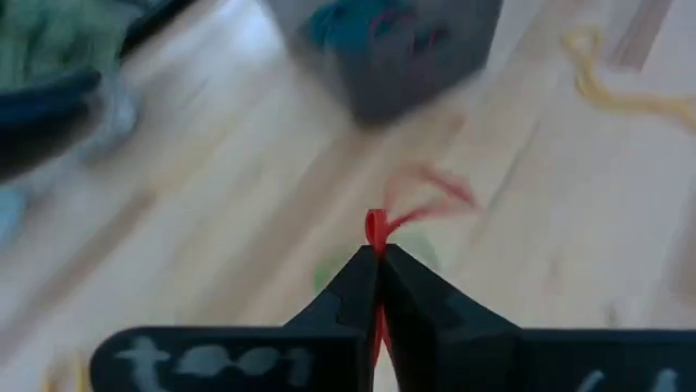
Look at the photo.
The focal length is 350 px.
1. Quick one: point <418, 314> or point <344, 208>, which is farther out from the camera?
Point <344, 208>
2. Which one is closer up, point <297, 282> or point <339, 144>?
Point <297, 282>
3. In three-dimensional space, how far apart are point <607, 262> and point <297, 282>? No need to be exact.
174 mm
4. How much distance separates the camera from point <480, 294>? No need to be exact.
192 mm
